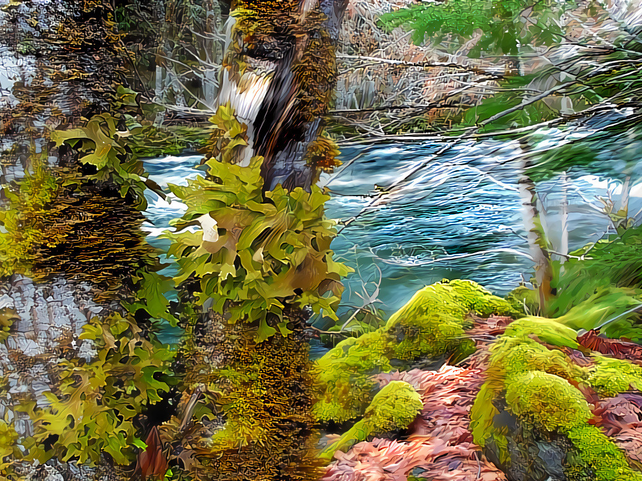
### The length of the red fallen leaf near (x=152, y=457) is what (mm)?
about 90 mm

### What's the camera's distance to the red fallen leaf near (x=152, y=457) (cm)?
about 79 cm

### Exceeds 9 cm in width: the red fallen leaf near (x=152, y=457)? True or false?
false

